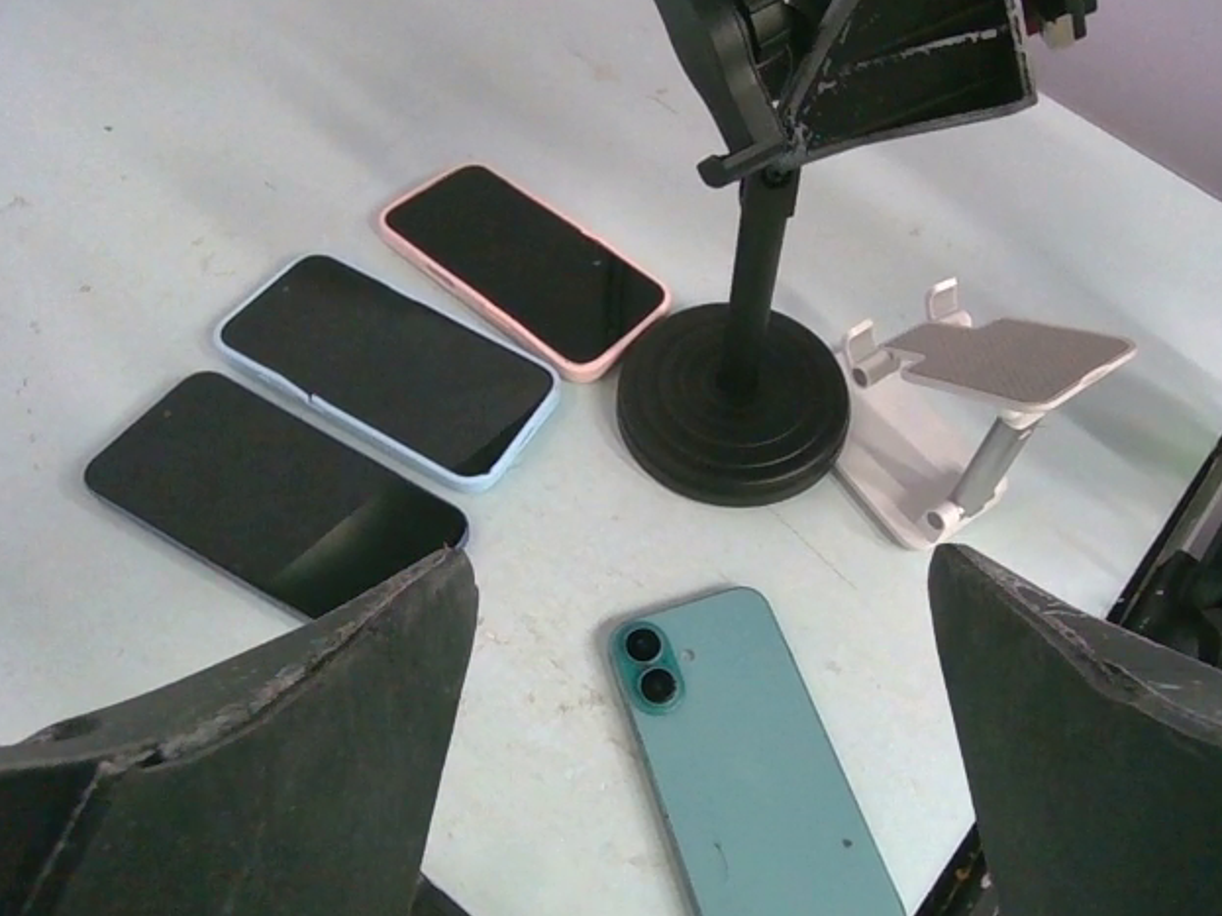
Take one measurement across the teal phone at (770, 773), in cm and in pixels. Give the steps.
True size ≈ 6.9 cm
Endpoints: (664, 811), (833, 752)
Size in the image = √((833 − 664)² + (811 − 752)²) = 179 px
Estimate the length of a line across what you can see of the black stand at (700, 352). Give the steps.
True size ≈ 9.4 cm
Endpoints: (623, 370), (804, 329)
Size in the image = √((804 − 623)² + (370 − 329)²) = 186 px
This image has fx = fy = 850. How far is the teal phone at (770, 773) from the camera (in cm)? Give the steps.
Depth = focal length × true size ÷ size in the image = 850 × 6.9 ÷ 179 = 32.8 cm
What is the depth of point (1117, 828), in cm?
8.1
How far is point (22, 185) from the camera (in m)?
0.425
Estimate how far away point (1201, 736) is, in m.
0.068
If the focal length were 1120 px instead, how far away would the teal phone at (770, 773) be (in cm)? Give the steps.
Depth = focal length × true size ÷ size in the image = 1120 × 6.9 ÷ 179 = 43.2 cm
